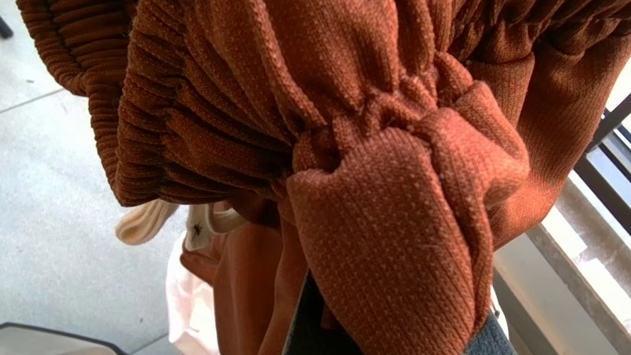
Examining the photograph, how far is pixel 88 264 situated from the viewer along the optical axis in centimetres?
89.9

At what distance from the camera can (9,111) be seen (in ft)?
3.600

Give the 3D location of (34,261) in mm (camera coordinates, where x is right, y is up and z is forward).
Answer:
(-548, -164, 906)

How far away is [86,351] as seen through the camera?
23.01 inches

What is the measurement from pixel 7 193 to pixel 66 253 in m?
0.206

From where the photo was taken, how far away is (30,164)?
1.021 metres

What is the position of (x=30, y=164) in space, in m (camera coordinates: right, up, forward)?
(-0.616, 0.028, 1.021)

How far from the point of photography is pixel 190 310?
0.521 m

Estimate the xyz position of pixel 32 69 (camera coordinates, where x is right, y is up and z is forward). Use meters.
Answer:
(-0.688, 0.261, 1.165)

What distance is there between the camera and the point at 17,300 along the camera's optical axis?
0.866 m

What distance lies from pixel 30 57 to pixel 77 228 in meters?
0.519

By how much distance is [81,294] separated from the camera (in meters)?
0.869

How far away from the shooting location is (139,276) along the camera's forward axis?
88.4cm

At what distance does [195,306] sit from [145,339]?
15.06 inches

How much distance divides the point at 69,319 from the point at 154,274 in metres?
0.167

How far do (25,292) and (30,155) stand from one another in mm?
318

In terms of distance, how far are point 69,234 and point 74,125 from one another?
279mm

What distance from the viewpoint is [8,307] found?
858 mm
